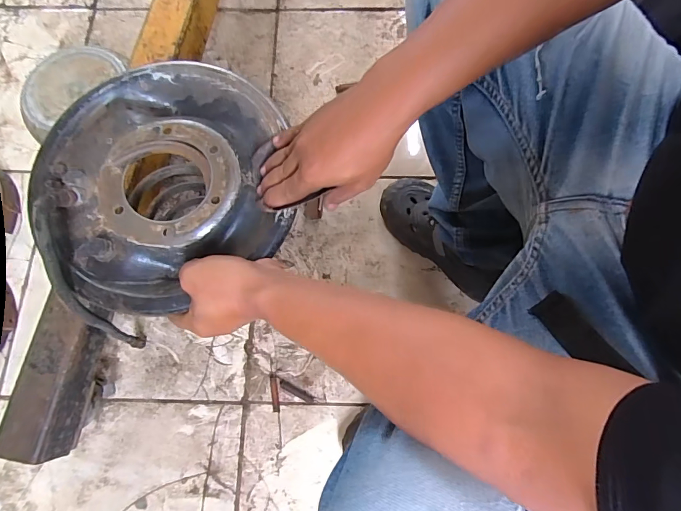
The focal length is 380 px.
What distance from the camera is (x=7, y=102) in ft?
2.470

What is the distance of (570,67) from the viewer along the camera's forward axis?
34.6 cm

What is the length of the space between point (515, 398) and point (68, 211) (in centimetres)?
42.5

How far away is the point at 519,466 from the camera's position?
0.608 ft

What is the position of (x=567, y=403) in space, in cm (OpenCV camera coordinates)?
(11.2, 7.3, 18.9)

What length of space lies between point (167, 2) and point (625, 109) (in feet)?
2.179

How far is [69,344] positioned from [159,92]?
0.327m

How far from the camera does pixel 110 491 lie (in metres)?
0.576

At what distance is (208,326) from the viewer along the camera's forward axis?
0.341 m

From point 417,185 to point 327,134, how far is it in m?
0.397

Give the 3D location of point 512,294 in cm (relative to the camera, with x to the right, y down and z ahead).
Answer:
(14.8, 3.3, 33.1)

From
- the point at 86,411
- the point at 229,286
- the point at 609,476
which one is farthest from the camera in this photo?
the point at 86,411

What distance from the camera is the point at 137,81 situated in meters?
0.417

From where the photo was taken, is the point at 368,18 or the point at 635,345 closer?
the point at 635,345

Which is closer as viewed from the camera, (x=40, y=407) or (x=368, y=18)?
(x=40, y=407)

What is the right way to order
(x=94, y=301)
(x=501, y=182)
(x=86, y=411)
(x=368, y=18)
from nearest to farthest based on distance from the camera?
(x=94, y=301) → (x=501, y=182) → (x=86, y=411) → (x=368, y=18)

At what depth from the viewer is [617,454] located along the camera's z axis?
157mm

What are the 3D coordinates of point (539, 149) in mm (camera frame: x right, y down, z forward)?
(187, -99, 361)

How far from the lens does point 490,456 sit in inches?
7.57

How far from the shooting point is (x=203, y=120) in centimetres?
41.9

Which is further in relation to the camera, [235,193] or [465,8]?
[235,193]

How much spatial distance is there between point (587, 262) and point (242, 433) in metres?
0.534

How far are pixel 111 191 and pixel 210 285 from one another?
170 millimetres
